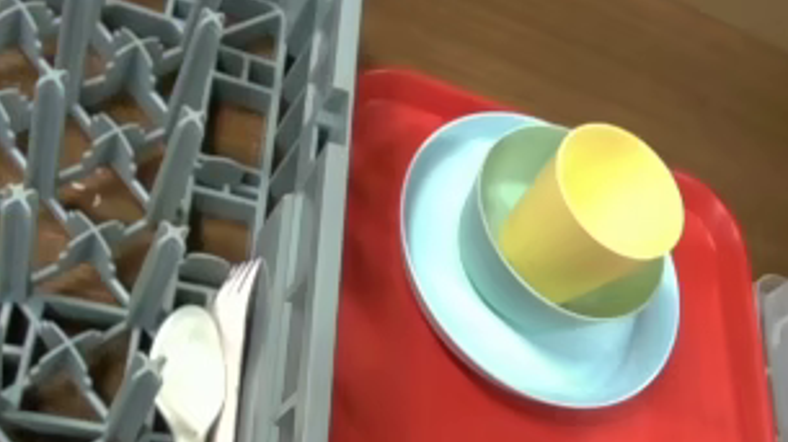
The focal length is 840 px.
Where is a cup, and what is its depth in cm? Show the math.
Location: (592, 226)
Edges: (497, 237), (663, 164)
Size in pixels = sqrt((663 - 497)^2 + (237 - 164)^2) = 181 px
Real size: about 9.2 cm
Depth = focal length * real size / size in pixels = 840 * 9.2 / 181 = 42.7 cm
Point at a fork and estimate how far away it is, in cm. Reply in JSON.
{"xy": [231, 308], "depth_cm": 35.8}
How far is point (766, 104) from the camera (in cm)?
66.6
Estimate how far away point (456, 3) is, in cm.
55.7
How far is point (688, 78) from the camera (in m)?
0.634
